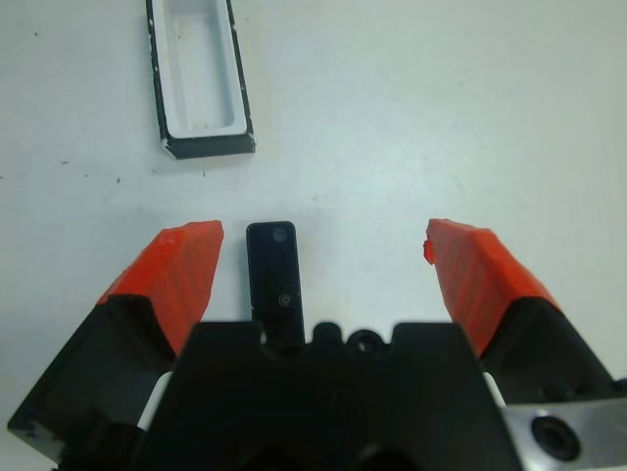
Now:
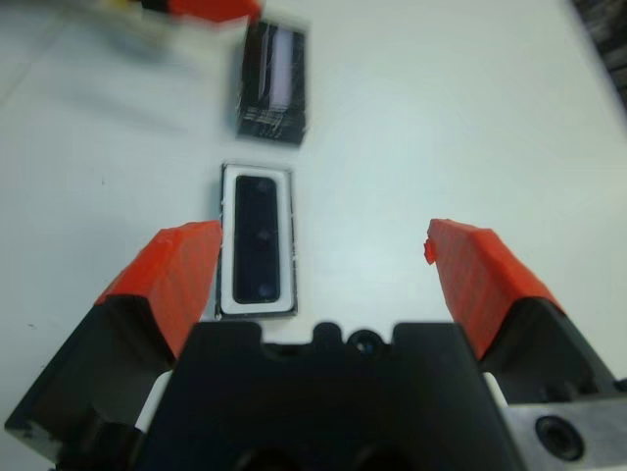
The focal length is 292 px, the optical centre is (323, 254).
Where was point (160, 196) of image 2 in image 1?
[89, 33]
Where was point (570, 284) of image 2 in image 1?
[605, 97]
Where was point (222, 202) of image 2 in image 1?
[149, 18]
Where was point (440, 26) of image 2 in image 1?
out of view
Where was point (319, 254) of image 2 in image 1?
[282, 80]
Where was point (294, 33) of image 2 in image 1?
out of view
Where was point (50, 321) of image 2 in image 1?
[12, 174]
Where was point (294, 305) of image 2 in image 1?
[248, 130]
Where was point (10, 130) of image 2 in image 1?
out of view
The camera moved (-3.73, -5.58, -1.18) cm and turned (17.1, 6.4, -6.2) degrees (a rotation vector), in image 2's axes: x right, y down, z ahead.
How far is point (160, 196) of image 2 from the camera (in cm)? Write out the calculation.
In image 1: (89, 33)
Lens distortion: too large to triangulate
Depth by eye: about 20.2 cm
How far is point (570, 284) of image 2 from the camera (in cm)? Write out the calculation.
In image 1: (605, 97)
Lens distortion: too large to triangulate
Depth by eye: about 28.8 cm
